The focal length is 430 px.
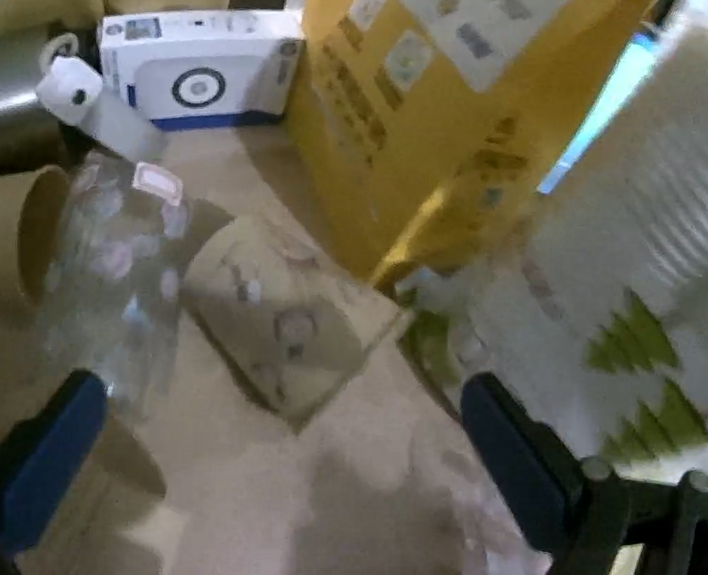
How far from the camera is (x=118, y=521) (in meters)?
0.15

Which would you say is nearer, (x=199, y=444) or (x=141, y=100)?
(x=199, y=444)

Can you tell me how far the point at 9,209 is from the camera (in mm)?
128

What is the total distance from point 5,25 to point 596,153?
0.29 m

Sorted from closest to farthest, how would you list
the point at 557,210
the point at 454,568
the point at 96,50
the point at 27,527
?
the point at 27,527 → the point at 557,210 → the point at 96,50 → the point at 454,568

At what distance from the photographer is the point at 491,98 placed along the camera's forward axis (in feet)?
0.43

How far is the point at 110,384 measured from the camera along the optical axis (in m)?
0.14

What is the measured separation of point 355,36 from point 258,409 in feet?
0.59

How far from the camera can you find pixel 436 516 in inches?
7.98

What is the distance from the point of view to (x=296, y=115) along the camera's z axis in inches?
9.80

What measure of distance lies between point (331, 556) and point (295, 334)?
115mm

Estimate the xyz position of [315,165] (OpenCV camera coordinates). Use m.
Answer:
(-0.022, -0.072, 0.247)

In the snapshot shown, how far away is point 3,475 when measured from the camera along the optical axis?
0.05 m

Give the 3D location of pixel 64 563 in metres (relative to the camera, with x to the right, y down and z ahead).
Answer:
(-0.121, 0.129, 0.129)

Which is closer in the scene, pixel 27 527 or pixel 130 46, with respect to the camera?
pixel 27 527

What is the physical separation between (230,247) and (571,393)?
15.4 centimetres

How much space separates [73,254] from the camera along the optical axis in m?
0.15

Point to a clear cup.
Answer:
(122, 259)
